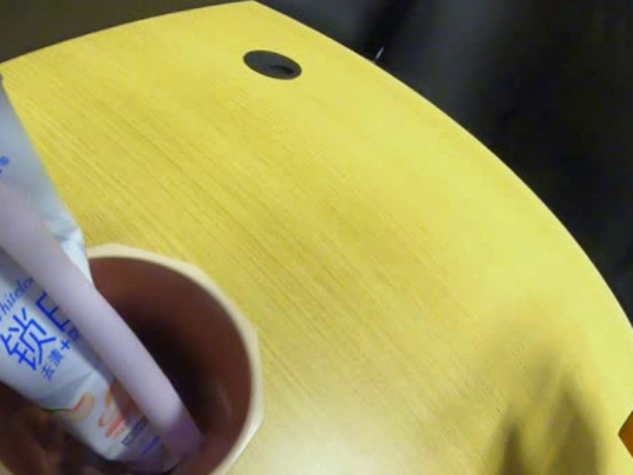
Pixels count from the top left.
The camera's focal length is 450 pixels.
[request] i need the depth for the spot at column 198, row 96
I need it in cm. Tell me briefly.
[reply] The estimated depth of the spot at column 198, row 96 from the camera is 30.2 centimetres.
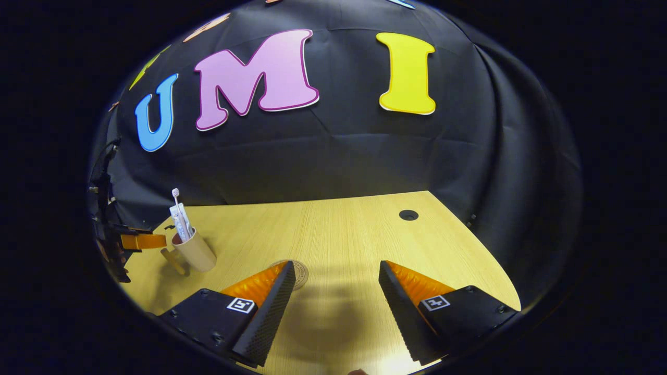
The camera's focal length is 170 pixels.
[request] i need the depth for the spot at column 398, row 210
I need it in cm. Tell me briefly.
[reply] The estimated depth of the spot at column 398, row 210 from the camera is 45.0 centimetres.
